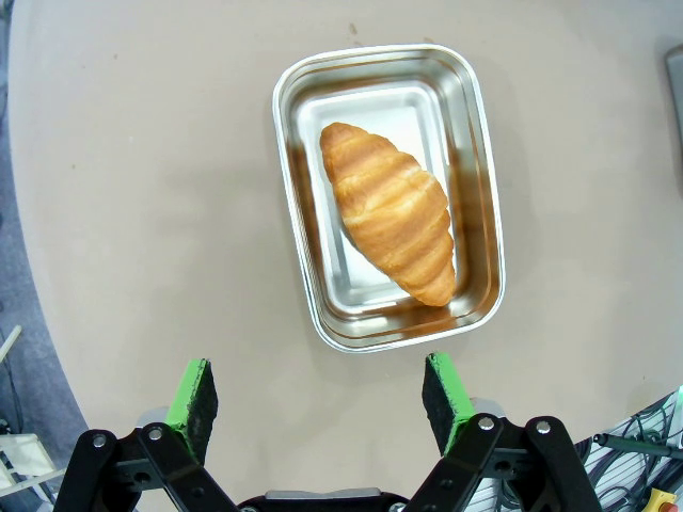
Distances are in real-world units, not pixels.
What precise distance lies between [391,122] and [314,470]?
1.023 feet

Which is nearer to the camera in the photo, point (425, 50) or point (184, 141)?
point (425, 50)

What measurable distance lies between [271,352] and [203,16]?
0.907 feet

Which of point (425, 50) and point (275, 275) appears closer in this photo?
point (425, 50)

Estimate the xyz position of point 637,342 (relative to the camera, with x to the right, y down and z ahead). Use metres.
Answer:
(0.321, 0.088, 0.325)

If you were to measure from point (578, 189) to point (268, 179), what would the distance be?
10.25 inches

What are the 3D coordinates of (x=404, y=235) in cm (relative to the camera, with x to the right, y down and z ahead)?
(4.2, -1.7, 25.2)

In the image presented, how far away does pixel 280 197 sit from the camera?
0.280 metres

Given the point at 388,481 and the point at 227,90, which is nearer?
the point at 227,90

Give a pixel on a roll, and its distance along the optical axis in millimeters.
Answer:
(390, 211), 249 millimeters

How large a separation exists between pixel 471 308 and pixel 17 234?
1.644m

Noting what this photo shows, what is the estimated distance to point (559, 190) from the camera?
288 millimetres

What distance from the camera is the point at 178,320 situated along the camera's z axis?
294 millimetres

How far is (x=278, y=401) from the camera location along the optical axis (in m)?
0.312

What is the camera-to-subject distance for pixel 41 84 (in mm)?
246

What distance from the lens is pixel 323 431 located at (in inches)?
12.58

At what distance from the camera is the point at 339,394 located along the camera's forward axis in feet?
1.026

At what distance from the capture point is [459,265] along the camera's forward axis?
29.0cm
